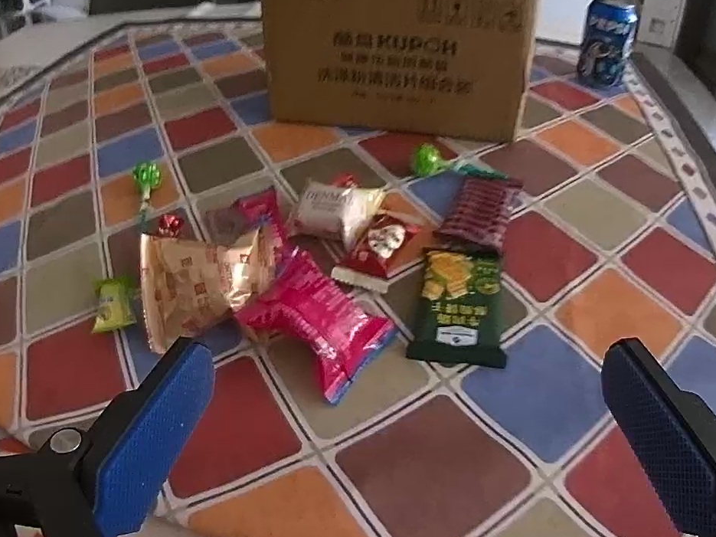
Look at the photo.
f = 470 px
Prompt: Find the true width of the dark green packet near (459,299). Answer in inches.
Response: 1.7 in

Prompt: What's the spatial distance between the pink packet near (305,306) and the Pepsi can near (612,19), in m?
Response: 0.476 m

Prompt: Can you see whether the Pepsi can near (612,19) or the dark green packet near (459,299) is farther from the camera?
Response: the Pepsi can

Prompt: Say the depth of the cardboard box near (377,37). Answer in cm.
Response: 37.0 cm

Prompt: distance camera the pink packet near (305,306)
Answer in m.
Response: 0.223 m

